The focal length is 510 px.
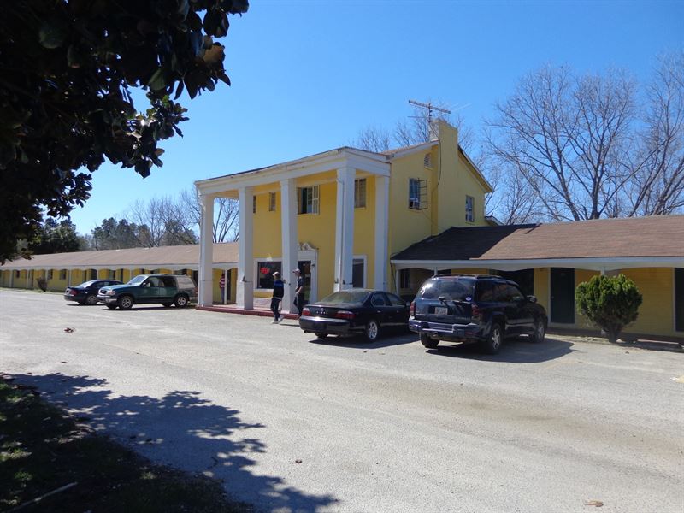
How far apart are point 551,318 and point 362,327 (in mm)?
8749

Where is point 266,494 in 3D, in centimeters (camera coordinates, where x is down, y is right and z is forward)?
(204, -65, 438)

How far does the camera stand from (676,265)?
47.3 feet

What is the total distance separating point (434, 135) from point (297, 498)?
71.4 feet

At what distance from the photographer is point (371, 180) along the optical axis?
22.0 meters

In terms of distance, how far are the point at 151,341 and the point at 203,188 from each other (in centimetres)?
1482

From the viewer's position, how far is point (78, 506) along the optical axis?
4.00 metres

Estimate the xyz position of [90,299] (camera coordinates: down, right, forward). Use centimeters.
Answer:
(243, -1419, 2888)

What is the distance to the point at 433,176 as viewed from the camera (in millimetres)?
23797

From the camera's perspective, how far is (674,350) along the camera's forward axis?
1333 cm

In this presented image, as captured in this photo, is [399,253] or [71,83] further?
[399,253]

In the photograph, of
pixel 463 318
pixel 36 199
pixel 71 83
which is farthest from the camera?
pixel 463 318

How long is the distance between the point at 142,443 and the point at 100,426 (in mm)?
948

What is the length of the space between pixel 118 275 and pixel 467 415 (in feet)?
138

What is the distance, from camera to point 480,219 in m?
27.6

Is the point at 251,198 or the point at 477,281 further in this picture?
the point at 251,198

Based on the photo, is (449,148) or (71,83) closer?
(71,83)

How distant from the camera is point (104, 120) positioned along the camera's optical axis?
15.0 ft

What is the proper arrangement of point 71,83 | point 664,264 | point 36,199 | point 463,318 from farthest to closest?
point 664,264 > point 463,318 > point 36,199 > point 71,83

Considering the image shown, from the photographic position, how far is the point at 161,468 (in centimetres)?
486

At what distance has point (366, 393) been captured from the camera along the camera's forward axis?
8078mm

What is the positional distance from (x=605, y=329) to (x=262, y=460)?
12.6m

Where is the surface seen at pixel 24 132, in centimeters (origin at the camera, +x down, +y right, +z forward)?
(-123, -316, 510)
